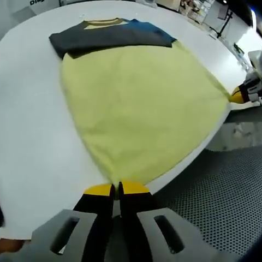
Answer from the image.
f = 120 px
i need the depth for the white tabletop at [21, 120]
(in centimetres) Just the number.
11.1

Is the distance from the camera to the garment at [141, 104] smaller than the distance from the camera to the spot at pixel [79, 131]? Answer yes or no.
no

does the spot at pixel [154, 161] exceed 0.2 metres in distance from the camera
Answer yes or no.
no

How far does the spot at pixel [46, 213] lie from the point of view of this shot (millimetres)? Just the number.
86

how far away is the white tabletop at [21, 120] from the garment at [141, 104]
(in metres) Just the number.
0.177

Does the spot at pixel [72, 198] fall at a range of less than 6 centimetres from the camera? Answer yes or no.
no

